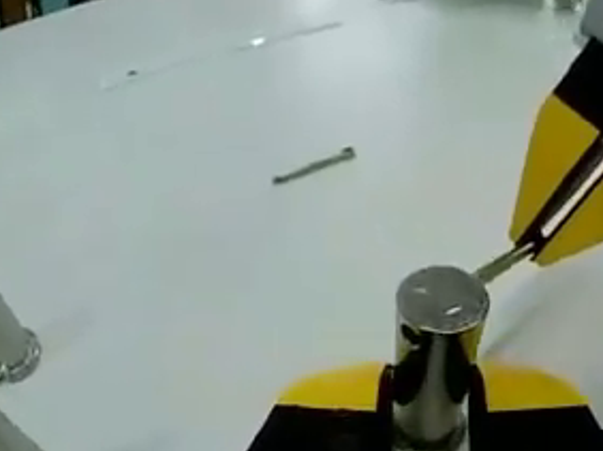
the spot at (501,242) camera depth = 19.2 cm
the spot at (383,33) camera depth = 47.1 cm
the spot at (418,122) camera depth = 28.9 cm
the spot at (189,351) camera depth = 16.1 cm
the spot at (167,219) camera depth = 22.3 cm
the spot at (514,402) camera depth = 8.2 cm
